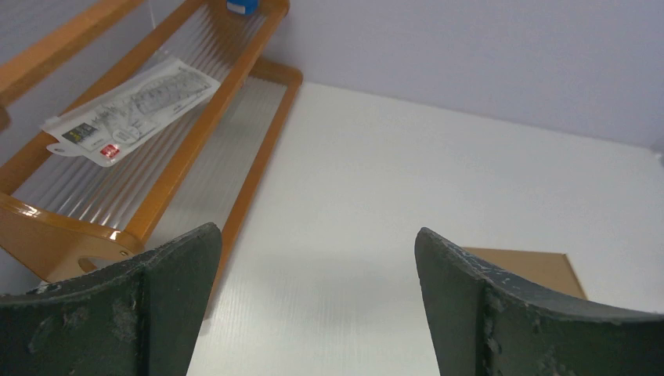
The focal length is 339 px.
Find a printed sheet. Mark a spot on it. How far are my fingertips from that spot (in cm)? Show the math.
Where the fingertips would meet: pixel (316, 229), depth ≈ 14.9 cm
Printed sheet: pixel (129, 109), depth ≈ 36.2 cm
Forward = object depth - fingertip depth = 36.2 - 14.9 = 21.3 cm
Right of the fingertips ≈ -21.1 cm
Down from the fingertips ≈ -10.4 cm
Straight-line distance = √(forward² + right² + down²) = √(21.3² + (-21.1)² + (-10.4)²) = 31.7 cm
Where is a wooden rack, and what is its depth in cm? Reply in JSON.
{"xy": [186, 157], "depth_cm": 33.7}
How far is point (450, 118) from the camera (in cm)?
72.2
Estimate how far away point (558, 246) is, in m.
0.561
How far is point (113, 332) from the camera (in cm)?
7.6
